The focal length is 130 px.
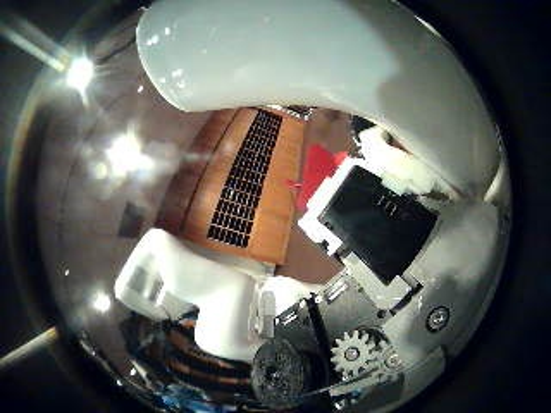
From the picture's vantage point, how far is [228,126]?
3.252 metres

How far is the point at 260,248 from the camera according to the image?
2.901m

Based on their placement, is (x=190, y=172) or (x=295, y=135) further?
(x=295, y=135)

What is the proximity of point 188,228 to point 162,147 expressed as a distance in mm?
1926

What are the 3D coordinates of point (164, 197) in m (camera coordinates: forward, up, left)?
(2.591, 0.143, 2.616)

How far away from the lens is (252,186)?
3164 mm

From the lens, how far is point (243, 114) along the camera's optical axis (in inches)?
134.91

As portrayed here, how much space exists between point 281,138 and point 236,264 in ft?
11.465

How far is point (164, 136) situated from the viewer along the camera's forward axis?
2131 mm

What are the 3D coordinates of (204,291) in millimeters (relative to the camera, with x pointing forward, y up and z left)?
(156, -131, 102)

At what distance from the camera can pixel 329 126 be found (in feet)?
8.070

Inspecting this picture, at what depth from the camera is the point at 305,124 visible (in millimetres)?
3942

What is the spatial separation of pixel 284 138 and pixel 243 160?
140.1 centimetres

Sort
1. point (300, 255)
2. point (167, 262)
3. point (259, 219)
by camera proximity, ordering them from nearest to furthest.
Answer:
point (167, 262), point (300, 255), point (259, 219)

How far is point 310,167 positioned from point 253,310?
2.902 feet

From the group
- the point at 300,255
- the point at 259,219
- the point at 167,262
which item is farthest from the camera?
the point at 259,219

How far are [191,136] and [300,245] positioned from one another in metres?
3.750

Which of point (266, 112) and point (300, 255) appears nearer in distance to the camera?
point (300, 255)

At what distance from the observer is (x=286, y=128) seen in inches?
145.55

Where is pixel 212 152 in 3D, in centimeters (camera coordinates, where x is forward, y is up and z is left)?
(303.1, 128.7, 153.5)

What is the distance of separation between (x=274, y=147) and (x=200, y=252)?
3266 mm

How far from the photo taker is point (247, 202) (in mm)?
3069
